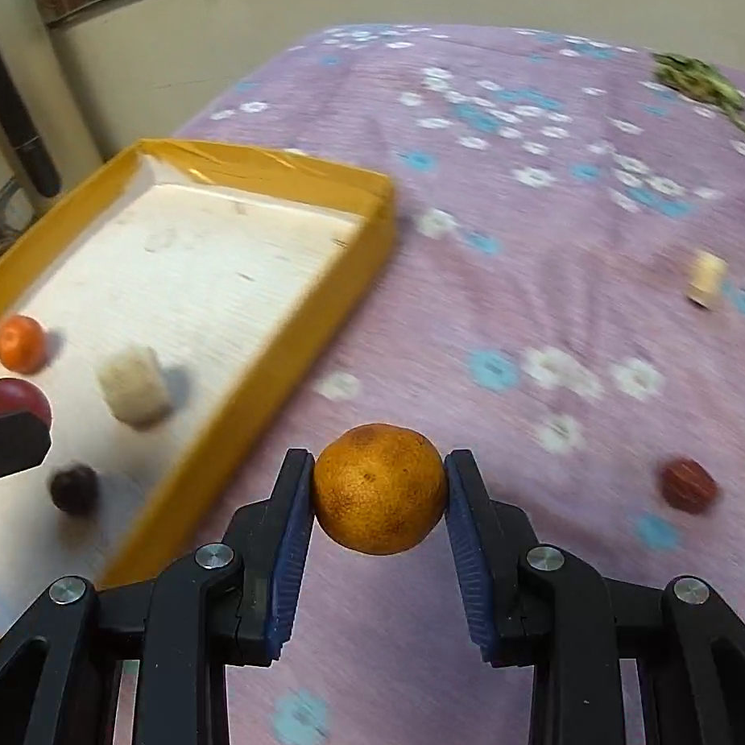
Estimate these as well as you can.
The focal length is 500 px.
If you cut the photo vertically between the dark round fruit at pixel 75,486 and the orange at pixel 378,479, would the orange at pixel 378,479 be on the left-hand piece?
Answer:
no
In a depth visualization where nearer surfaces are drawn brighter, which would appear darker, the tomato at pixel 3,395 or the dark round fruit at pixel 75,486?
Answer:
the dark round fruit
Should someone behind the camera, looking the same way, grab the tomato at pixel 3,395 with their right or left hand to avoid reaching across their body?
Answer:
left
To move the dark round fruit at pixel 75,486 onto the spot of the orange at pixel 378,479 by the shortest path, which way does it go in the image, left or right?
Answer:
right
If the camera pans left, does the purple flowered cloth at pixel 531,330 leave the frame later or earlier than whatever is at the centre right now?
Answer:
earlier
